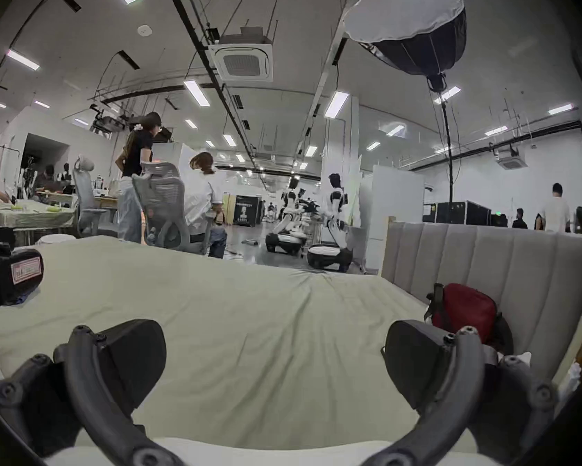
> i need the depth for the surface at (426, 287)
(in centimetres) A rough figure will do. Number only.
71
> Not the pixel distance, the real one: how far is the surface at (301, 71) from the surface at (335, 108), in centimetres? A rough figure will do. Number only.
173
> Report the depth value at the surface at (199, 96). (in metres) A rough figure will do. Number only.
3.58
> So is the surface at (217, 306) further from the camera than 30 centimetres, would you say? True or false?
True.
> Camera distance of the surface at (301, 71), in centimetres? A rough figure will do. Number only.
422
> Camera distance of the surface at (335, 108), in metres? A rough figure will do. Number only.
3.92
